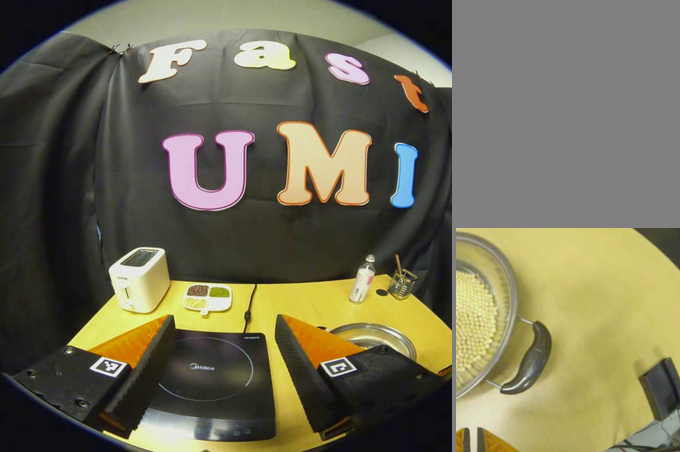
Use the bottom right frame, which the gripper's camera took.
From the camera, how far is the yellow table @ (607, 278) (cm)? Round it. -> Around 31 centimetres.
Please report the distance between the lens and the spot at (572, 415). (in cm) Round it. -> The spot at (572, 415) sits about 24 centimetres away.
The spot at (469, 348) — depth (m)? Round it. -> Somewhere near 0.24 metres.
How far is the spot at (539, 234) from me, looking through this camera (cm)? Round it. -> The spot at (539, 234) sits about 32 centimetres away.
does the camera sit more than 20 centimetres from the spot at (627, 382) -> Yes
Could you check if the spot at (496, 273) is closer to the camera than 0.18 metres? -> No
